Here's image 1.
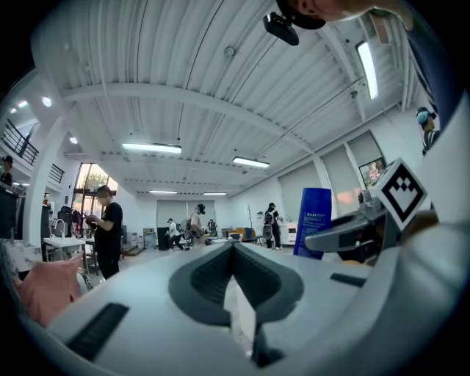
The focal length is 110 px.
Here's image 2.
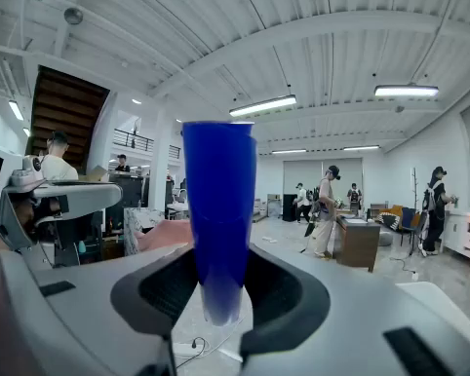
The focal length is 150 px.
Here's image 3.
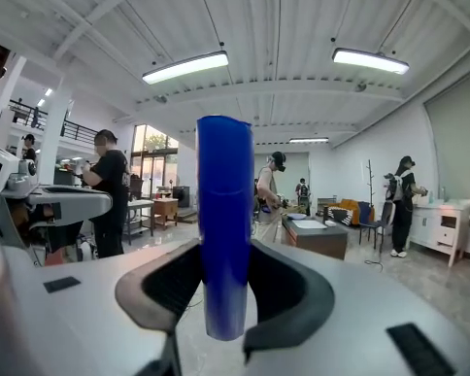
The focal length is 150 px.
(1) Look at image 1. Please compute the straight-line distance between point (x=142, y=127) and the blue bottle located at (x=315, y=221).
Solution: 8.6 ft
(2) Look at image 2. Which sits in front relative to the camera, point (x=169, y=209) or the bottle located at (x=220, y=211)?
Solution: The bottle located at (x=220, y=211)
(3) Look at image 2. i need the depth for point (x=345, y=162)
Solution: 16.2 ft
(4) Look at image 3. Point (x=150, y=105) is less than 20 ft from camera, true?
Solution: Yes
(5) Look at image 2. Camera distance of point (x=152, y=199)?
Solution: 7.8 ft
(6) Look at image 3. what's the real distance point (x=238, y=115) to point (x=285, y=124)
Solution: 4.6 ft
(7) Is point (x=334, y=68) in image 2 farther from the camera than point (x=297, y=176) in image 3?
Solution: No
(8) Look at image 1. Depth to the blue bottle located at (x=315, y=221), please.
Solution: 0.5 ft
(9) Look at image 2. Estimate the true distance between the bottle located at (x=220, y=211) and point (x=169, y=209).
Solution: 10.0 ft
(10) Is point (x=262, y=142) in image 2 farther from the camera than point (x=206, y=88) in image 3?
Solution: Yes
